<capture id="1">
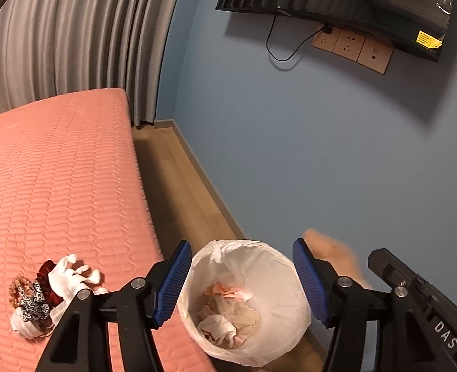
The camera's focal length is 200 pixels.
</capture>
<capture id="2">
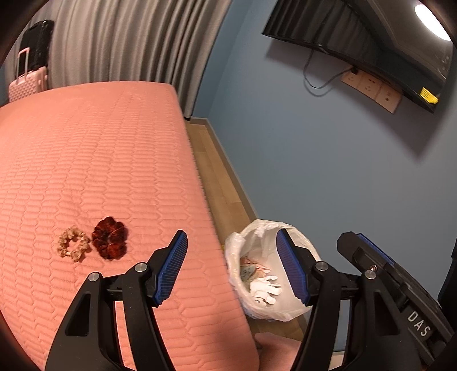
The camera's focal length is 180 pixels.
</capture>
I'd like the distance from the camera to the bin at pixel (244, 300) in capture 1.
Roughly 17.8 inches.
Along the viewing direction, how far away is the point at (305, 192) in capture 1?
Roughly 23.7 inches from the viewpoint.
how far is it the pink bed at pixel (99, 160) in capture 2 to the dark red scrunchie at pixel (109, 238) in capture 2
Estimated: 9.5 inches.
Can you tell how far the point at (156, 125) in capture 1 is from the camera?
Around 62.1 inches.
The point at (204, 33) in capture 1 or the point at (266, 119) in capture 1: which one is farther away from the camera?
The point at (204, 33) in capture 1 is deeper.
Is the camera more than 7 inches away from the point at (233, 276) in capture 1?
Yes
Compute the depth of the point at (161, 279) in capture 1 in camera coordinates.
Estimated at 3.2 inches.
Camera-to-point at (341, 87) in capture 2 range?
18.7 inches.
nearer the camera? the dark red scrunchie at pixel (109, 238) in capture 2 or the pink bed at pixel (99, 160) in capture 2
The dark red scrunchie is in front.
